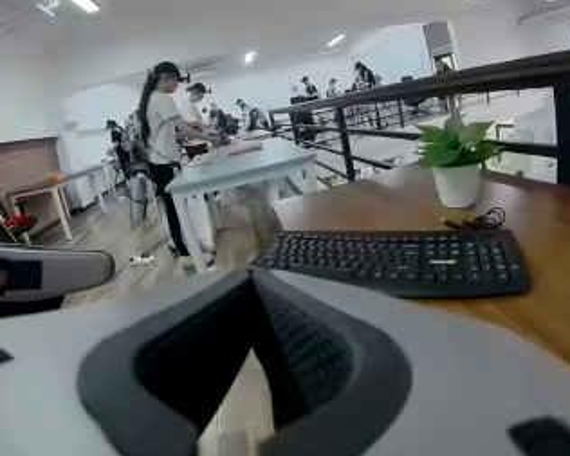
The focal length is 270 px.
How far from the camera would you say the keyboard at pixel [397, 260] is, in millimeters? 440 mm
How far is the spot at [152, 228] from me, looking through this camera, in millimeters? 3216 mm
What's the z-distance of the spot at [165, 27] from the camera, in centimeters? 344.5 cm
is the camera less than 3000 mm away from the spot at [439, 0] no
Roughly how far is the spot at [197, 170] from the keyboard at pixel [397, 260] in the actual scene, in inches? 56.9 in
